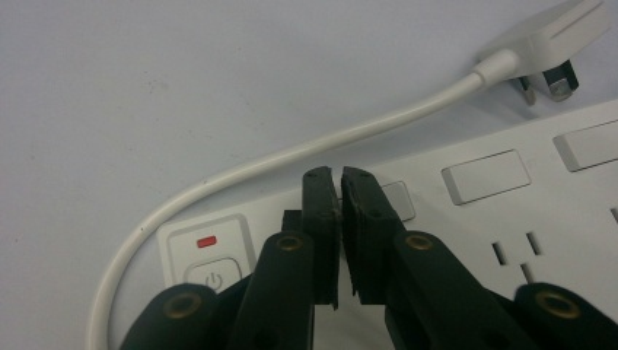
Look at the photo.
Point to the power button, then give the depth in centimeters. 213,279, 10.7 cm
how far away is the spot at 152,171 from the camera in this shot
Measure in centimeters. 14.6
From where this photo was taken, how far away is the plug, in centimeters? 11.5
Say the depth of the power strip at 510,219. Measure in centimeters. 11.0
